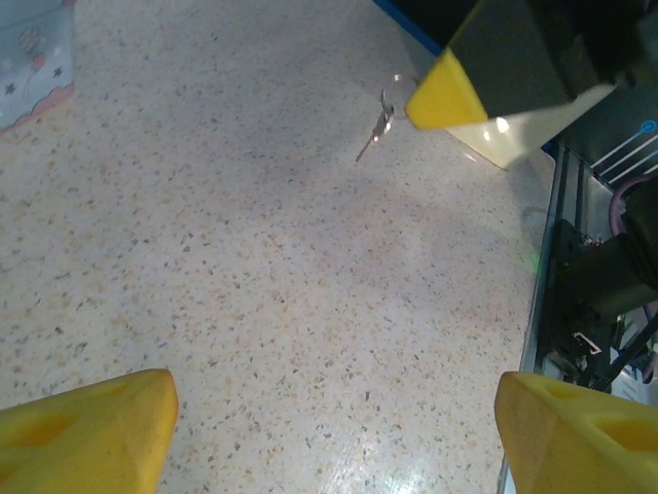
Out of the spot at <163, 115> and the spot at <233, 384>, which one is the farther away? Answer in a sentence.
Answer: Of the pair the spot at <163, 115> and the spot at <233, 384>, the one farther out is the spot at <163, 115>.
